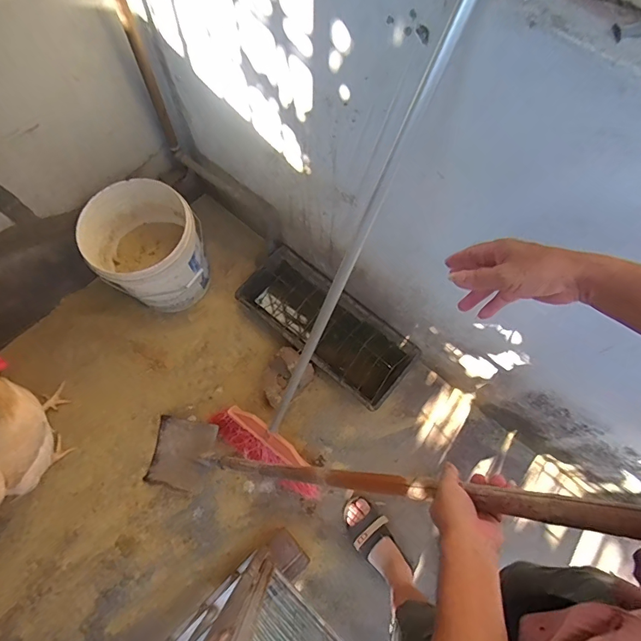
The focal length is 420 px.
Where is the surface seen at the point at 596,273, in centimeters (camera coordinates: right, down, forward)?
(25.7, -4.4, 39.4)

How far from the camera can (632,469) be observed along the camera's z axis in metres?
0.99

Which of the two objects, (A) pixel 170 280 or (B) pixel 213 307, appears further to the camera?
(B) pixel 213 307

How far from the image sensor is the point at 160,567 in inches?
46.49

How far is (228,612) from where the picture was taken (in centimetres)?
62.4

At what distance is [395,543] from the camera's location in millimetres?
1169

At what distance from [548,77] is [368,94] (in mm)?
301

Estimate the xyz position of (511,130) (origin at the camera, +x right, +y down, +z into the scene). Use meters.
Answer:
(0.256, -0.255, 0.569)

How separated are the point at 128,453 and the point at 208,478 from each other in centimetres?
26.4

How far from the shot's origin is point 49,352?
1365 millimetres

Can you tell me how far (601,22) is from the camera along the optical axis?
17.67 inches

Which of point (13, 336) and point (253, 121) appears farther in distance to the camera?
point (13, 336)

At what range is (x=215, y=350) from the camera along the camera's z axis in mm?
1390

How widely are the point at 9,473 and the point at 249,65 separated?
1.10m

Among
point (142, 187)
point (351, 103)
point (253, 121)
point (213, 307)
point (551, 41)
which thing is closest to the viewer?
point (551, 41)

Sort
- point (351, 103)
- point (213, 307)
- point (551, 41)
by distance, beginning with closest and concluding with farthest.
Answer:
point (551, 41), point (351, 103), point (213, 307)

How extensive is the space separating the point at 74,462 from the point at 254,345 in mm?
635

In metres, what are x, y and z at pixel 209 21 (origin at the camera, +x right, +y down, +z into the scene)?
(-0.221, -0.594, 0.842)

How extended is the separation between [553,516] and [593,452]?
0.75 metres

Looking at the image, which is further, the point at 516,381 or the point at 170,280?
the point at 170,280

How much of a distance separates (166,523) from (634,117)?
1358 millimetres

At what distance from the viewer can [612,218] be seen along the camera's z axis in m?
0.56

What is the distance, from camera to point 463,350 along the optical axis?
1125 mm
